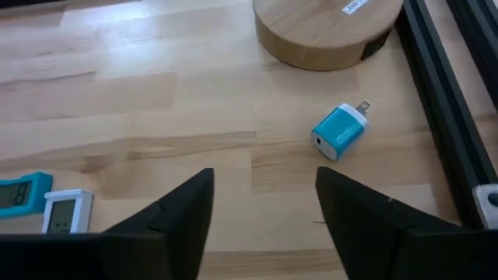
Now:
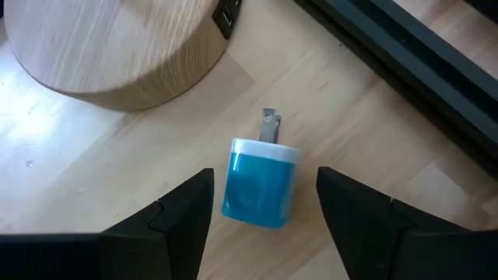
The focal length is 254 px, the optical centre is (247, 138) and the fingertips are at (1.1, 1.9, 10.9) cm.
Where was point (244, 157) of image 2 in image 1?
[343, 112]
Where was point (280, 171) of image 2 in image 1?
[356, 129]
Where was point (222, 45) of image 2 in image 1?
[356, 61]
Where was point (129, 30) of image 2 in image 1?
[322, 23]
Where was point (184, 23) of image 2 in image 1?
[352, 37]
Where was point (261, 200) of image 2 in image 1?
[340, 136]
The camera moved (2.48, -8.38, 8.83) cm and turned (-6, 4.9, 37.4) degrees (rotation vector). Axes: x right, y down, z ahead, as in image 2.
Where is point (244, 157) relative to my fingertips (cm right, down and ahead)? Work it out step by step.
In image 1: (343, 112)
Lens distortion: small
Without the rotation = (343, 112) rotated by (6, -4.9, -37.4) degrees = (279, 41)
Parallax in y = 41 - 157 = -116 px
Pixels from centre = 41 - 138 = -97 px
Depth = (focal length * move down - pixels from centre * move ahead) / parallax = (254 * (-8.38) - (-97) * 8.83) / (-116) = (-2128.52 - (-856.51)) / (-116) = -1272.01 / (-116) = 11.0 cm
Right of the camera = (x - centre x) * depth / focal length = (244 - 247) * 11.0 / 254 = -0.1 cm
Down from the camera = (y - centre y) * depth / focal length = (157 - 138) * 11.0 / 254 = 0.8 cm
Offset = (right, down, depth) - fingertips = (-0.1, 0.8, 11.0) - (1.1, 1.9, 10.9) = (-1.2, -1.1, 0.1) cm
Between the fingers? yes
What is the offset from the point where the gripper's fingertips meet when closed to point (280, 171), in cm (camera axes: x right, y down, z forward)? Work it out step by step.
In image 1: (356, 129)
Lens distortion: small
Without the rotation = (356, 129) rotated by (6, -4.9, -37.4) degrees = (299, 47)
Parallax in y = 47 - 171 = -124 px
Pixels from centre = 47 - 138 = -91 px
Depth = (focal length * move down - pixels from centre * move ahead) / parallax = (254 * (-8.38) - (-91) * 8.83) / (-124) = (-2128.52 - (-803.53)) / (-124) = -1324.99 / (-124) = 10.7 cm
Right of the camera = (x - centre x) * depth / focal length = (280 - 247) * 10.7 / 254 = 1.4 cm
Down from the camera = (y - centre y) * depth / focal length = (171 - 138) * 10.7 / 254 = 1.4 cm
Offset = (right, down, depth) - fingertips = (1.4, 1.4, 10.7) - (1.1, 1.9, 10.9) = (0.3, -0.5, -0.2) cm
Between the fingers? yes
